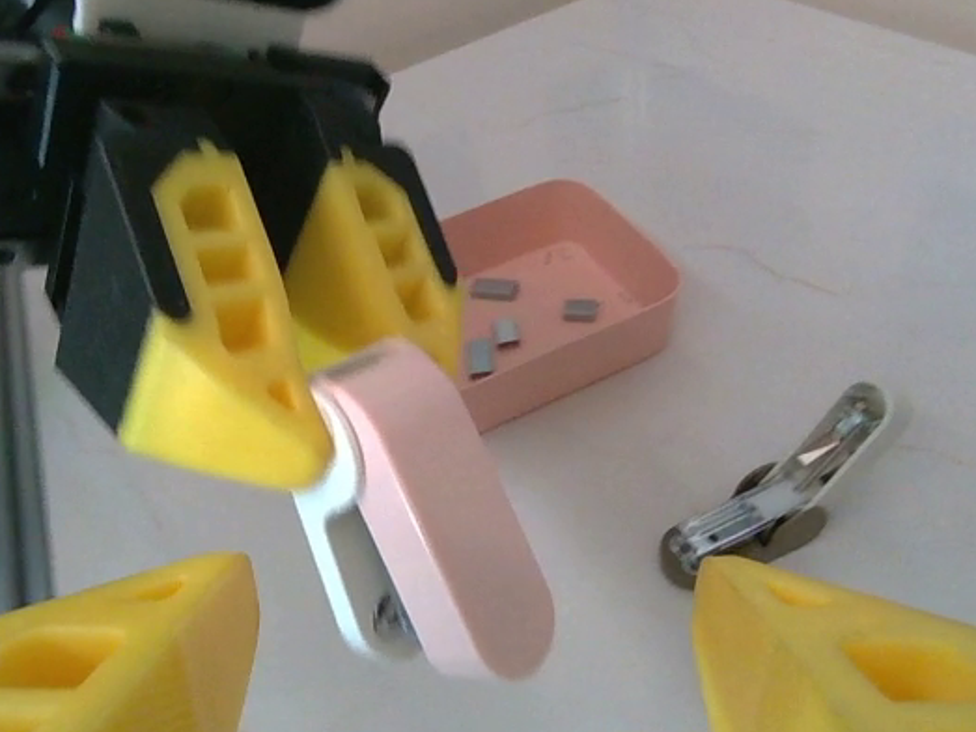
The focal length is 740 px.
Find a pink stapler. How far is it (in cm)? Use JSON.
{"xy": [428, 568], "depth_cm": 12.6}
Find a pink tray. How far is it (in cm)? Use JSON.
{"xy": [553, 238], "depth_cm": 46.9}
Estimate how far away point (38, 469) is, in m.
0.41
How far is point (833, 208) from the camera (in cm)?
45.1
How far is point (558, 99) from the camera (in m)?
0.62
